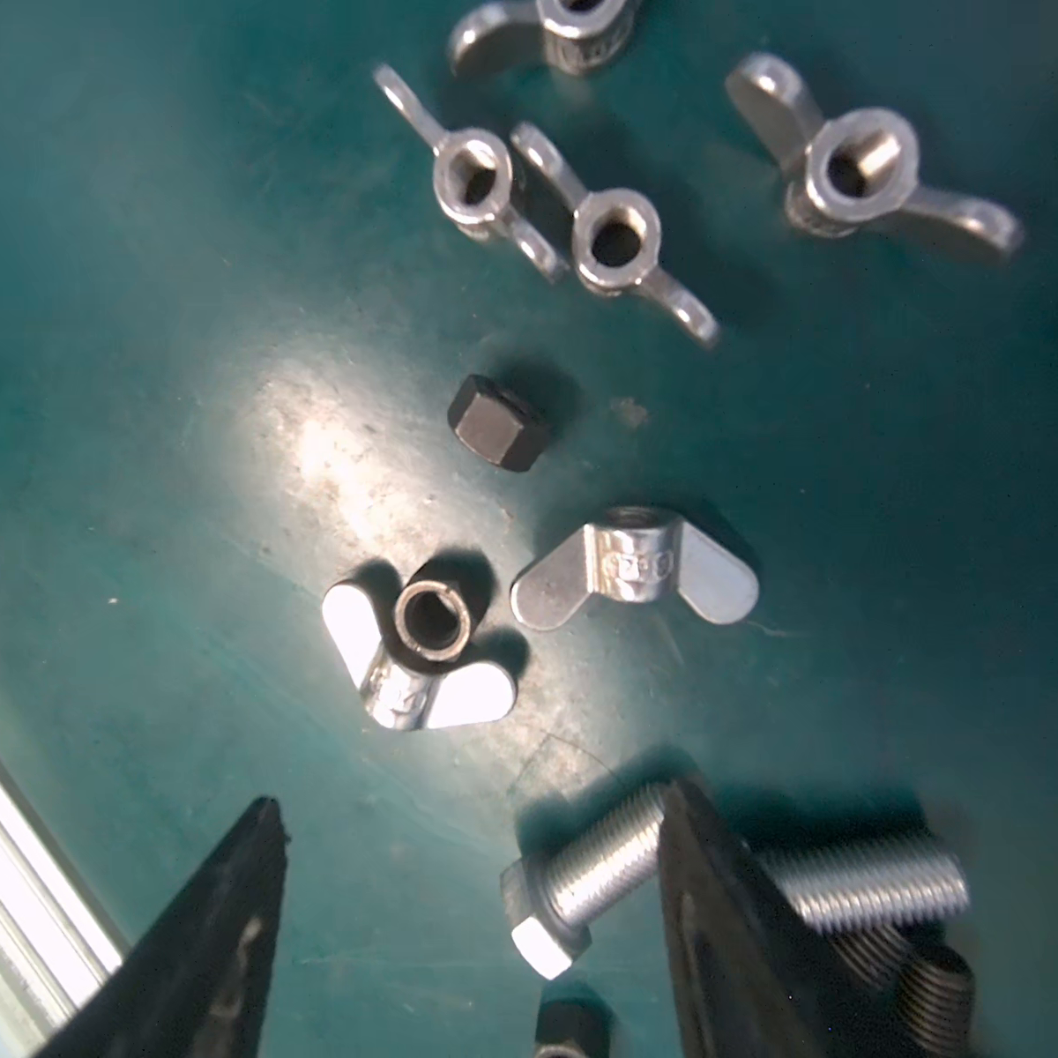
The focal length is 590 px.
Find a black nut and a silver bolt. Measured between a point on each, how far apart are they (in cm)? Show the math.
Black nut: pixel (498, 421), depth ≈ 12.8 cm
Silver bolt: pixel (593, 864), depth ≈ 14.6 cm
Difference in the image plane ≈ 10.3 cm
Depth difference = 14.6 - 12.8 = 1.8 cm
Total distance = sqrt(difference in the image plane^2 + depth difference^2) = sqrt(10.3^2 + 1.8^2) = 10.5 cm
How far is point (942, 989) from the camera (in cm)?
12.9
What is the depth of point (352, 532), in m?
0.16
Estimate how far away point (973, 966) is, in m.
0.14
